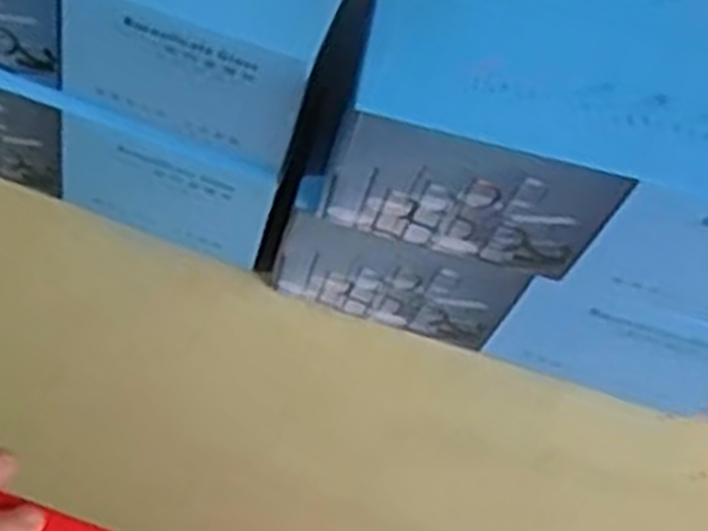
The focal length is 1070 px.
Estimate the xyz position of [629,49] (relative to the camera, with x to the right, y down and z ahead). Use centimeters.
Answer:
(15.0, -12.2, 62.6)

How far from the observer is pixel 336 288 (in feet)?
2.407

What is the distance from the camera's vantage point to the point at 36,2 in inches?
23.43

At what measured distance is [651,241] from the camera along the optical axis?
0.627 meters

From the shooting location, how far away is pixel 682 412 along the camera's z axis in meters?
0.776

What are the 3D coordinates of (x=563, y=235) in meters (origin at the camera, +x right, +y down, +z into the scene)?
(0.114, -0.018, 0.634)

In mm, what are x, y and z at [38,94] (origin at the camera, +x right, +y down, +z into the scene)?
(-202, -109, 658)

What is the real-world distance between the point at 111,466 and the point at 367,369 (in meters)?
0.183

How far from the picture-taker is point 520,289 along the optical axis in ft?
2.284

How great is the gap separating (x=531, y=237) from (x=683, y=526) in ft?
0.750

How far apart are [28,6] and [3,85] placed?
0.076 meters

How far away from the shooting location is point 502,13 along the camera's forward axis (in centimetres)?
62.0

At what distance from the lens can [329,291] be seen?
73.6 centimetres

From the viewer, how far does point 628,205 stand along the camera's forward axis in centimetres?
60.4

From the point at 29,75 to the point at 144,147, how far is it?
8.8 cm

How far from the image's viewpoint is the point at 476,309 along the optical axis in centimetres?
72.3
